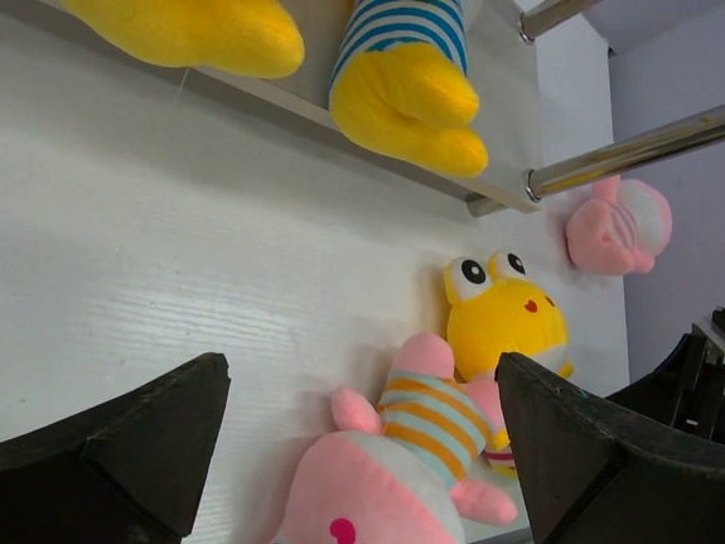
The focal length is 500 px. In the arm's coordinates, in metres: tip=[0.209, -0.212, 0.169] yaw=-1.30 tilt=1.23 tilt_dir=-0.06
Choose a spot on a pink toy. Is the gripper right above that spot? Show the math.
Pink toy: at (371, 535)
Going straight down, the gripper lands at: (166, 386)
Offset right in the image ≈ 0.087 m
Offset up in the image ≈ -0.077 m
Image right, in the arm's axes = (cos(yaw), sin(yaw)) = (cos(-1.30), sin(-1.30)) = (0.267, -0.964)
Image up, in the arm's axes = (-sin(yaw), cos(yaw)) = (0.964, 0.267)
Move = offset right × image right + offset up × image up = 0.087 × (0.267, -0.964) + (-0.077) × (0.964, 0.267) = (-0.051, -0.104) m
Goal = tip + move = (0.209, -0.212) + (-0.051, -0.104) = (0.158, -0.316) m
Length of the move = √((-0.051)² + (-0.104)²) = 0.116 m
Lined up (within 0.02 m)? 0.116 ≥ 0.02, so no
